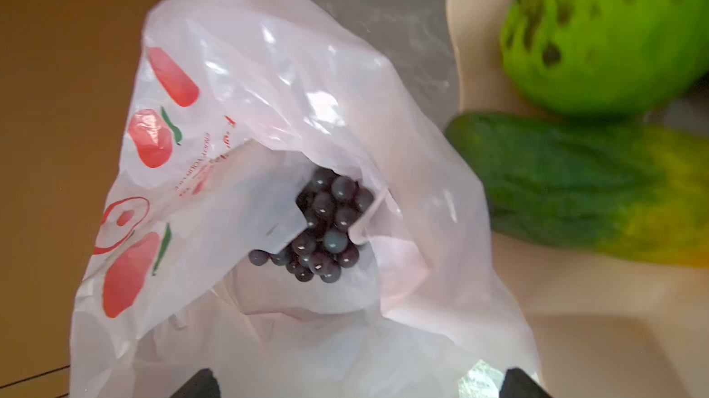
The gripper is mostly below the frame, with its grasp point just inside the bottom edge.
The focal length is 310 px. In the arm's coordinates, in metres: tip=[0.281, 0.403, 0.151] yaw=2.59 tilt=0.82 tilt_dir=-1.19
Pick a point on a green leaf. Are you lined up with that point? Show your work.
Green leaf: pixel (176, 132)
Where the gripper would land if lowered straight down: (494, 292)
Offset right in the picture ≈ -0.251 m
Offset up in the picture ≈ 0.117 m
Picture right, in the arm's axes = (cos(yaw), sin(yaw)) = (cos(2.59), sin(2.59)) = (-0.852, 0.524)
Picture up, in the arm's axes = (-sin(yaw), cos(yaw)) = (-0.524, -0.852)
Move = offset right × picture right + offset up × picture up = -0.251 × (-0.852, 0.524) + 0.117 × (-0.524, -0.852) = (0.153, -0.231) m
Target = tip + move = (0.281, 0.403) + (0.153, -0.231) = (0.434, 0.172) m
Length of the move = √(0.153² + (-0.231)²) = 0.277 m
Lined up (within 0.02 m)? 0.277 ≥ 0.02, so no
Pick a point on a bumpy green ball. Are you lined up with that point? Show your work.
Bumpy green ball: pixel (623, 21)
Where the gripper would land if lowered straight down: (494, 292)
Offset right in the picture ≈ 0.062 m
Offset up in the picture ≈ 0.102 m
Picture right, in the arm's axes = (cos(yaw), sin(yaw)) = (cos(2.59), sin(2.59)) = (-0.852, 0.524)
Picture up, in the arm's axes = (-sin(yaw), cos(yaw)) = (-0.524, -0.852)
Move = offset right × picture right + offset up × picture up = 0.062 × (-0.852, 0.524) + 0.102 × (-0.524, -0.852) = (-0.106, -0.054) m
Target = tip + move = (0.281, 0.403) + (-0.106, -0.054) = (0.175, 0.349) m
Length of the move = √((-0.106)² + (-0.054)²) = 0.119 m
Lined up (within 0.02 m)? 0.119 ≥ 0.02, so no
